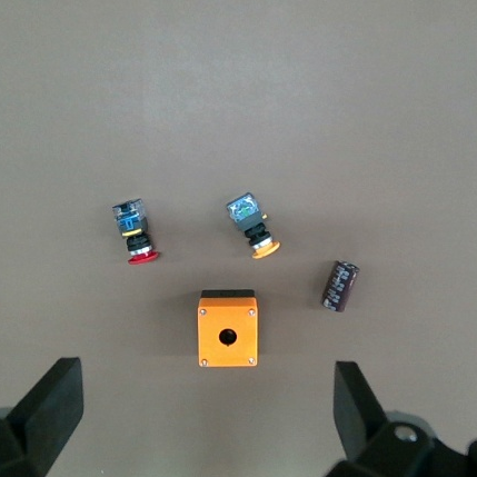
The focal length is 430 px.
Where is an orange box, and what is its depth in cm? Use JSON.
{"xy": [227, 314], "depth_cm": 52.1}
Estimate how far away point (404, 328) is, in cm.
59.3
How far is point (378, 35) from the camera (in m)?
0.53
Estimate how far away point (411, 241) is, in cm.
57.2
